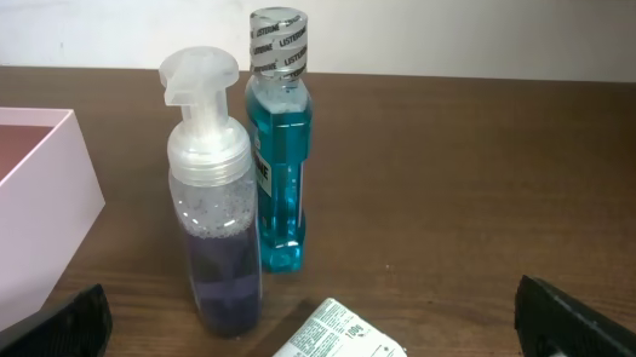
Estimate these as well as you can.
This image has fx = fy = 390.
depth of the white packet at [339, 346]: 8 inches
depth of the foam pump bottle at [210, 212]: 7 inches
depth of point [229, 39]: 22 inches
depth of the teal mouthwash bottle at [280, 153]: 9 inches
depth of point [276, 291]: 11 inches
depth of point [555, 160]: 17 inches
